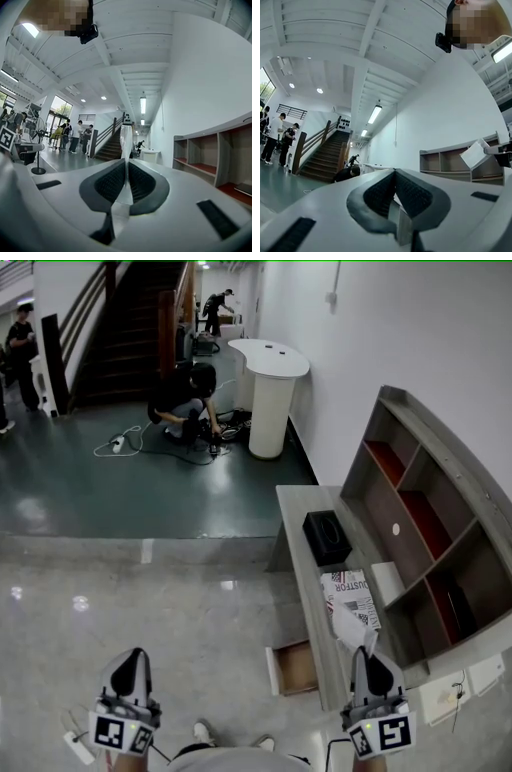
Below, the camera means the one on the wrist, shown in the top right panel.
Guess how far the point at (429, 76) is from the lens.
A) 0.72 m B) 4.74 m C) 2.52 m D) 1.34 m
D
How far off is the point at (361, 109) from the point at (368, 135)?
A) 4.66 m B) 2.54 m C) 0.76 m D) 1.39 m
B
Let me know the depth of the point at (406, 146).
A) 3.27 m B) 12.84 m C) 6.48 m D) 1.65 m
D
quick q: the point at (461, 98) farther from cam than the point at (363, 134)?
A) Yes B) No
B
